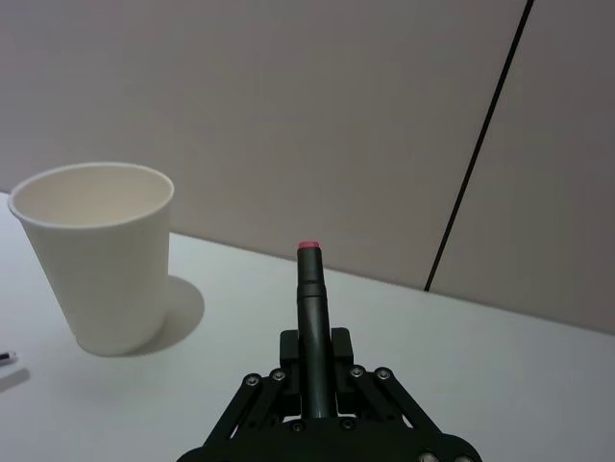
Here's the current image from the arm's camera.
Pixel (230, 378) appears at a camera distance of 272 millimetres.
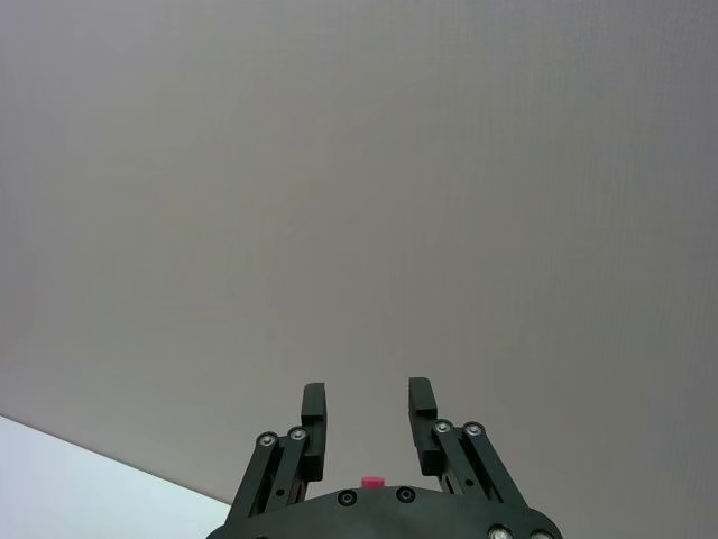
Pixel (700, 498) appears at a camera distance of 246 millimetres.
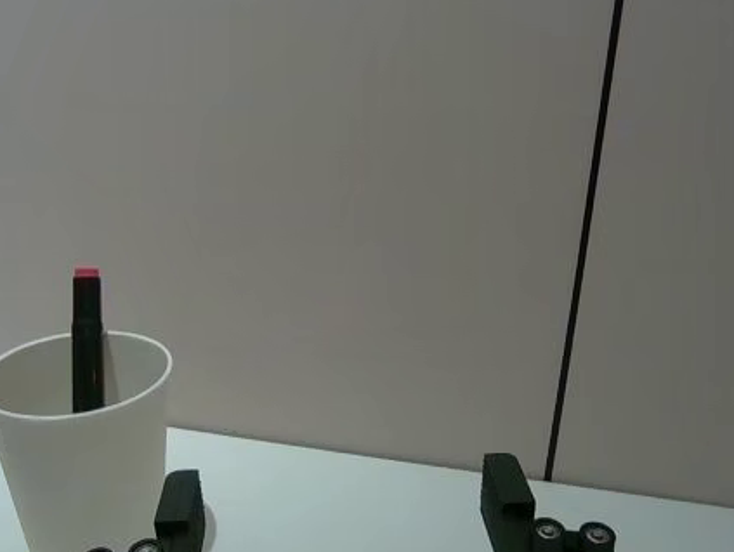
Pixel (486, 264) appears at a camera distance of 406 millimetres.
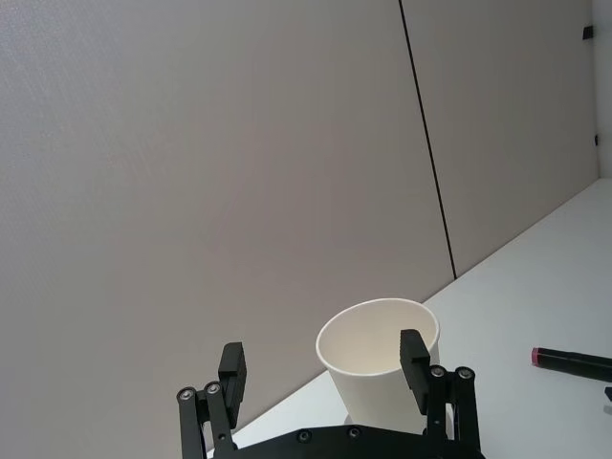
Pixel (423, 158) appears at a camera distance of 471 millimetres.
